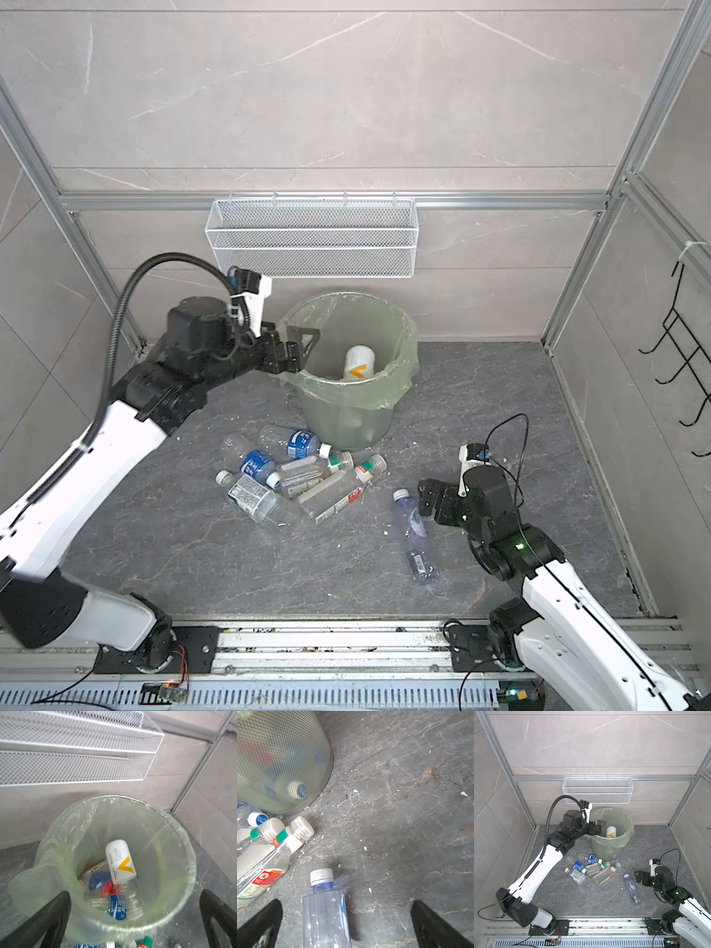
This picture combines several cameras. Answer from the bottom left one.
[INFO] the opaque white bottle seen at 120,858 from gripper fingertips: 26.7 centimetres
